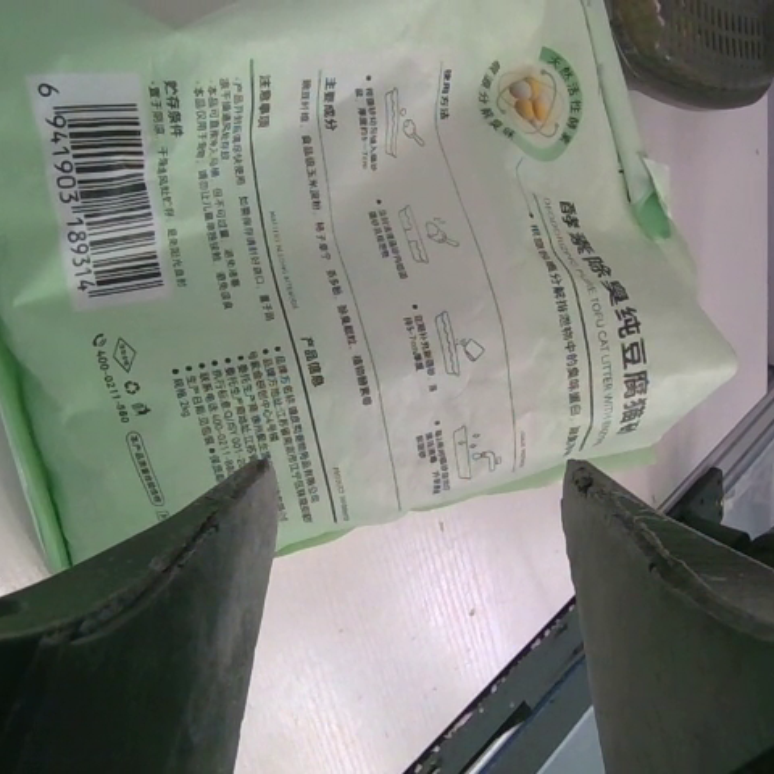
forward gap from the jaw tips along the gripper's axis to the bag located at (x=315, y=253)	12.4 cm.
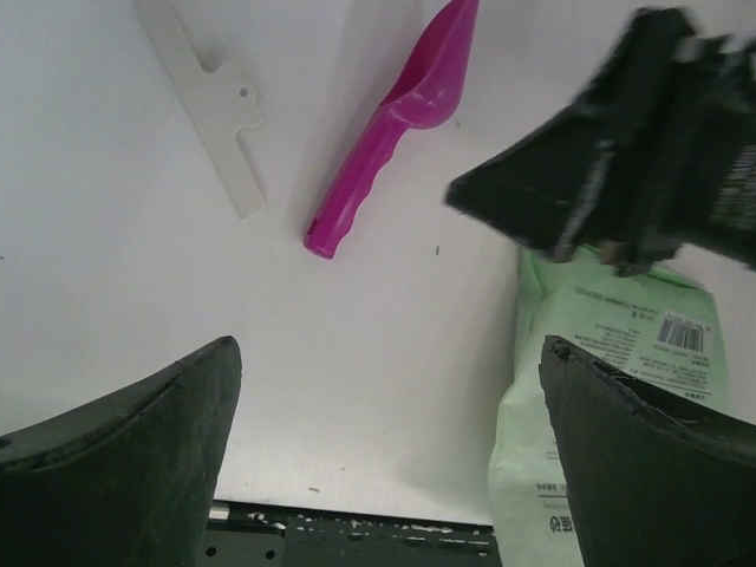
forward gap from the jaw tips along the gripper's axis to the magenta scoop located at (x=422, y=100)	23.9 cm.
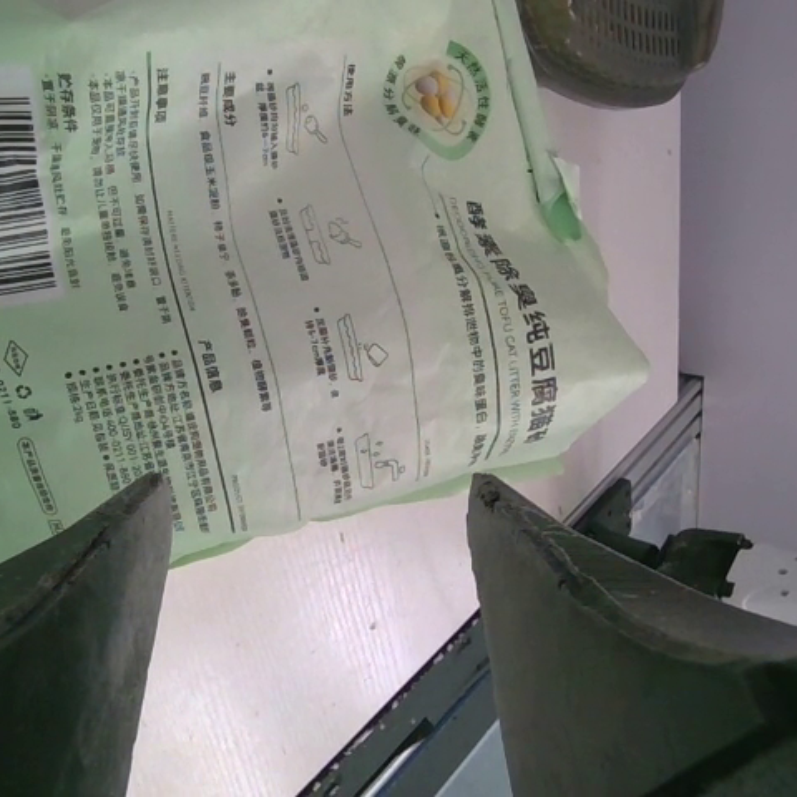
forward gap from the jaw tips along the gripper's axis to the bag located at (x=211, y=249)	12.5 cm.
